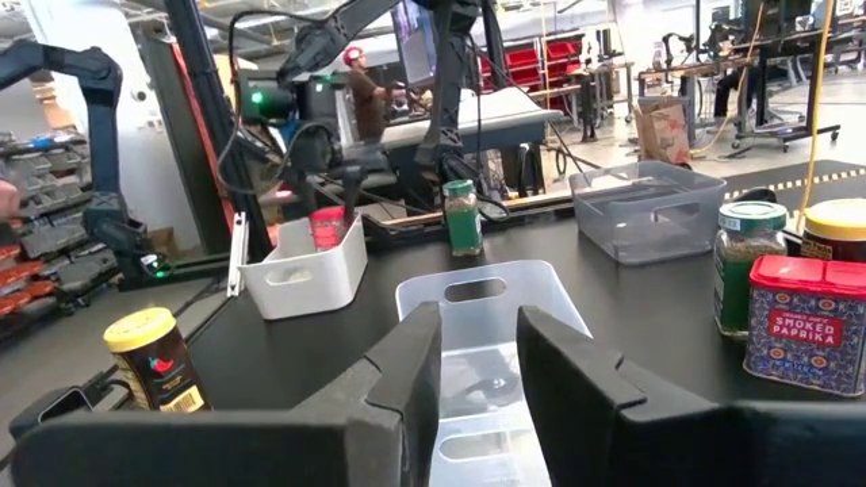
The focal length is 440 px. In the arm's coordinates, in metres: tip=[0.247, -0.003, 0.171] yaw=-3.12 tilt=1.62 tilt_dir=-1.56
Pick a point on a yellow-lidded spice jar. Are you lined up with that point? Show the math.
Yellow-lidded spice jar: at (142, 337)
Where the gripper would land if lowered straight down: below the picture
Gap right in the picture ≈ -0.260 m
Gap up in the picture ≈ 0.205 m
Picture right, in the arm's axes = (cos(yaw), sin(yaw)) = (cos(-3.12), sin(-3.12)) = (-1.000, -0.022)
Picture up, in the arm's axes = (-sin(yaw), cos(yaw)) = (0.022, -1.000)
Move = gap right · picture right + gap up · picture up = -0.260 · (-1.000, -0.022) + 0.205 · (0.022, -1.000) = (0.265, -0.199) m
Target = tip + move = (0.247, -0.003) + (0.265, -0.199) = (0.512, -0.202) m
Length of the move = √(0.265² + (-0.199)²) = 0.331 m
Lined up (within 0.02 m)? 0.331 ≥ 0.02, so no
